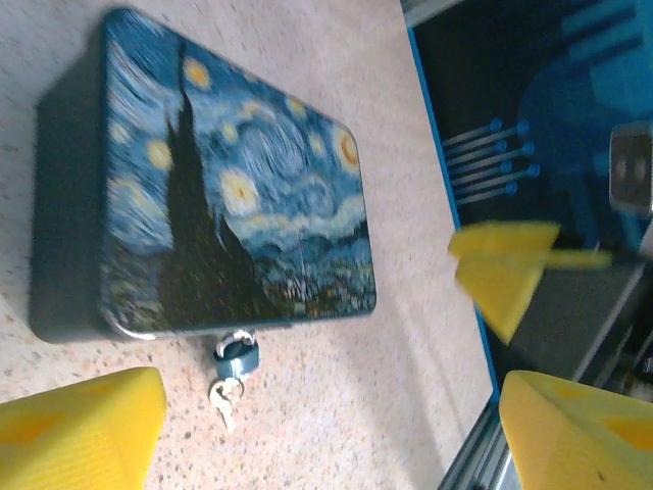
Out of the small blue padlock at (239, 356) and the key at (222, 398), the TCP is closer to the small blue padlock.
